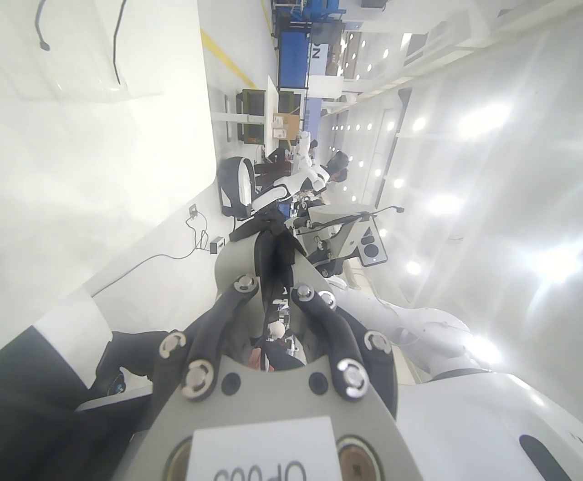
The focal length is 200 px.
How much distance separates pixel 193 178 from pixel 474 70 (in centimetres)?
565.9

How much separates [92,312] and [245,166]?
1984mm

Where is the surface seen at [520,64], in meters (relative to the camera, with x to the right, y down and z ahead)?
(3.616, -2.618, 3.048)

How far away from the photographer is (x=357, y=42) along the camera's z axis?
17.710 feet

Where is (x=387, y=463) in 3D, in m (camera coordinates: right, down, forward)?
(0.025, 0.051, 0.046)

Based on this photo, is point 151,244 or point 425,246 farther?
point 425,246

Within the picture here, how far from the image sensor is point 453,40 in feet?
11.989

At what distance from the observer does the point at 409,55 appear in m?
4.600

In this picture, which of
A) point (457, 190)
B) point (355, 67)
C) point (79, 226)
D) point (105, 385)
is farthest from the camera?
point (355, 67)

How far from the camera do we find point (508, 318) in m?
3.053

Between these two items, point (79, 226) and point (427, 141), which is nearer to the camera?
point (79, 226)

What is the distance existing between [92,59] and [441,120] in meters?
5.755

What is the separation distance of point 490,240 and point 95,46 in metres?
4.777

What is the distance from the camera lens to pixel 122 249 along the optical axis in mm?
255

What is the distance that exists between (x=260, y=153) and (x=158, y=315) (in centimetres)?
340.5

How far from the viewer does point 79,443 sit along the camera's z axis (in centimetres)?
40.9

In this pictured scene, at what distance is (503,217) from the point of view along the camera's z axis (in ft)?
10.387

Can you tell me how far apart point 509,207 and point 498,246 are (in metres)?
0.613

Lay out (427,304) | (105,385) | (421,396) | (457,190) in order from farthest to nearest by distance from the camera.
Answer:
(427,304), (457,190), (105,385), (421,396)

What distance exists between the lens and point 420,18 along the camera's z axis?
13.094 ft

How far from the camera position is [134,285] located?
1.136 m

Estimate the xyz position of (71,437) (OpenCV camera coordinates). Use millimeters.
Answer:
(-422, 402, 410)

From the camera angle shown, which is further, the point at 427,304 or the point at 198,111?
the point at 427,304
